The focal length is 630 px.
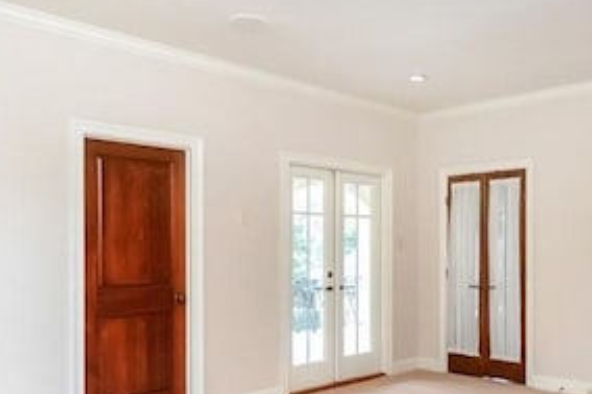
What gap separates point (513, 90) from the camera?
5648 millimetres

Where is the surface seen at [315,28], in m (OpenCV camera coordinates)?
(0.16, -1.08, 4.32)

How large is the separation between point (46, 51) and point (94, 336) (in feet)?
6.11

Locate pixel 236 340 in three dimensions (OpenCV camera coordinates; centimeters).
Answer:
(-45, 117, 516)

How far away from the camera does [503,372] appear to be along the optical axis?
5784mm

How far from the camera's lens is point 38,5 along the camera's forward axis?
4255 mm

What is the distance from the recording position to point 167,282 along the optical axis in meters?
4.93

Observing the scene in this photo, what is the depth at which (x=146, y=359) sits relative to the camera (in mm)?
4776

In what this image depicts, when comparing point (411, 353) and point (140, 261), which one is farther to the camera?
point (411, 353)

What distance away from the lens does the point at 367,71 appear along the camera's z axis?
207 inches

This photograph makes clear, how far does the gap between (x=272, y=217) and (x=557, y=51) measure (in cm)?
261

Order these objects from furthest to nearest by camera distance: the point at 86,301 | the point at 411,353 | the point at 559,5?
1. the point at 411,353
2. the point at 86,301
3. the point at 559,5

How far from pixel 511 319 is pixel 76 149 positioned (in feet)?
13.0

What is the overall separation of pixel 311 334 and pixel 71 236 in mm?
2278

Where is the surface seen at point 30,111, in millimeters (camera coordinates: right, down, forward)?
(-1589, -496, 4354)

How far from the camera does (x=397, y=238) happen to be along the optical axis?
6450mm

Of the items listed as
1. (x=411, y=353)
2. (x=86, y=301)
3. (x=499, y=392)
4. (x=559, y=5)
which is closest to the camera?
(x=559, y=5)

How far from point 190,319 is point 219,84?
6.05ft

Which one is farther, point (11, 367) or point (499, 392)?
point (499, 392)

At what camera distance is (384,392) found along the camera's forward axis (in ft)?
18.1

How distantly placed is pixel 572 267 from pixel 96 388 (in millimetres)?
3935

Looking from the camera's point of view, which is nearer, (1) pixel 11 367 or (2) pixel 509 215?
(1) pixel 11 367

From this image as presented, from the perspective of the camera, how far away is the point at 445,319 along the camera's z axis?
6.39 metres
